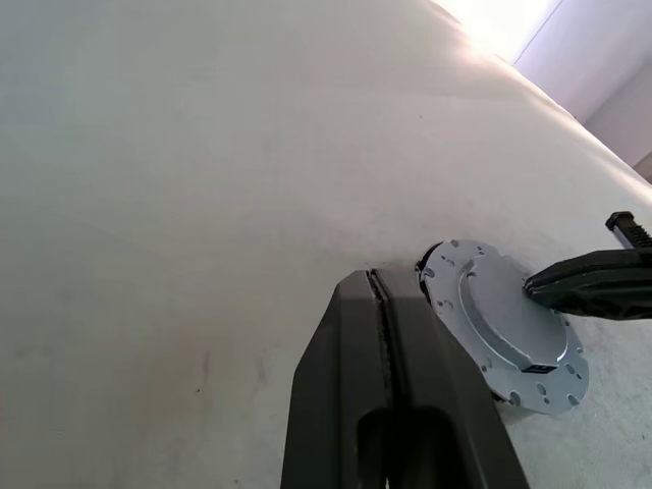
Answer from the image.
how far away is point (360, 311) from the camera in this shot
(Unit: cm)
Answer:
The depth is 7.2 cm.
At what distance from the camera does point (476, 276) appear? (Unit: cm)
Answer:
About 21.1 cm.
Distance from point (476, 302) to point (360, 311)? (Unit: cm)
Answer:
I get 14.3 cm.
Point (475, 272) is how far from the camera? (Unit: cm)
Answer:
The camera is 21.3 cm from point (475, 272).
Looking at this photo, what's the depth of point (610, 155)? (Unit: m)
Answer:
It's about 0.638 m away.
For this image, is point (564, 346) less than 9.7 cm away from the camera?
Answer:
No.
